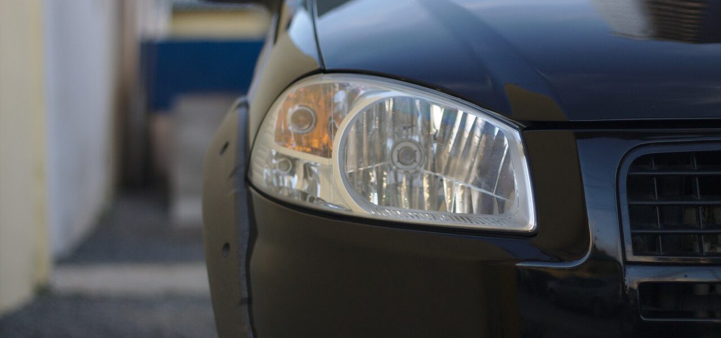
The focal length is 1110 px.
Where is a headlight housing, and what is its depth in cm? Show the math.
Position in the image: (393, 154)
Edge pixels: (259, 130), (529, 180)
Apparent span = sqrt((529 - 259)**2 + (180 - 130)**2) = 275 px
True span ~ 42.0 cm
Depth = focal length * true span / apparent span = 1110 * 42.0 / 275 = 169.5 cm
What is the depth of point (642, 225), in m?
1.674
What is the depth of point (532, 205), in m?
1.669
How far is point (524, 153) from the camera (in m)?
1.678
